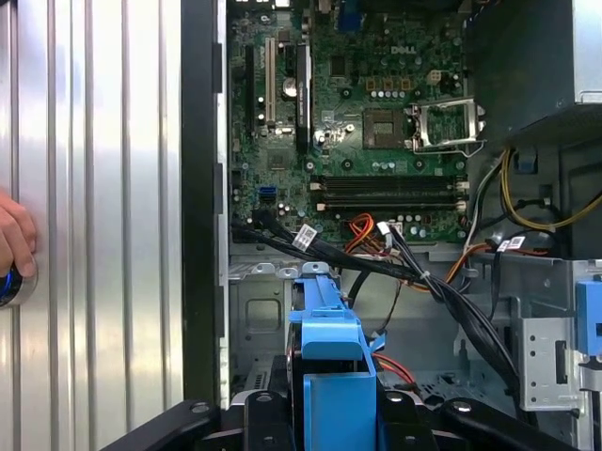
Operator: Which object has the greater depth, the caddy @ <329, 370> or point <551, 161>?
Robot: point <551, 161>
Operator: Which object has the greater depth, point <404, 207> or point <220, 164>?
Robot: point <404, 207>
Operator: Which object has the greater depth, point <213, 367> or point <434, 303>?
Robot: point <434, 303>
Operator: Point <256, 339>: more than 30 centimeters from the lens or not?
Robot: yes
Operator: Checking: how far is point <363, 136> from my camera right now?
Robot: 38.6 centimeters
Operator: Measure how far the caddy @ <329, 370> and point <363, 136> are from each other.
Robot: 30.9 centimeters
